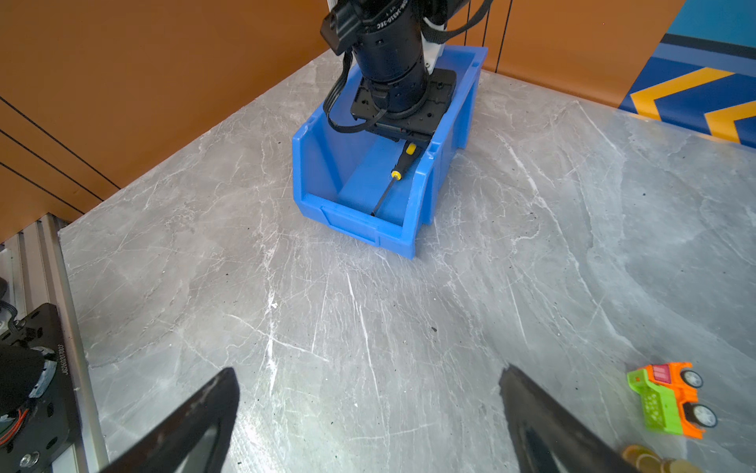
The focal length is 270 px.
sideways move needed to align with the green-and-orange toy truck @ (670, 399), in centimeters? right by 22.0
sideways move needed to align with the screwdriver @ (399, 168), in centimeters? right by 4.5
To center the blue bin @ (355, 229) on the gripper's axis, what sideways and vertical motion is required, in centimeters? left by 1.3, down by 4.8
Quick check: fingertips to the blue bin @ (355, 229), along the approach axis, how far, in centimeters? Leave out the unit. 20.7
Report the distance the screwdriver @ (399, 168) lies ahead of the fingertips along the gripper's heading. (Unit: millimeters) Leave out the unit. 301
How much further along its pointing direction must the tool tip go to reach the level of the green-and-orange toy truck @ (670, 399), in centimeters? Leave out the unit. 5.6
